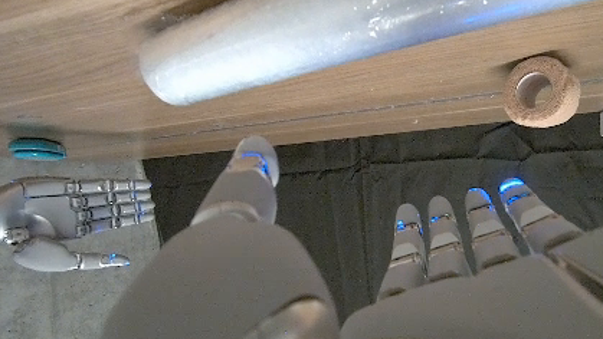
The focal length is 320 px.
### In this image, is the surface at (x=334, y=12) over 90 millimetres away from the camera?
yep

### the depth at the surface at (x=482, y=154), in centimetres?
71.8

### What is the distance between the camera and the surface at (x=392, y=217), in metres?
0.838

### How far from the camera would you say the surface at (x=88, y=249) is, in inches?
42.0

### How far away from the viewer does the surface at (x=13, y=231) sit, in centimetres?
52.1

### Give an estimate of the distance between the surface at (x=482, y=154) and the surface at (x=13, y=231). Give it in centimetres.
86.7

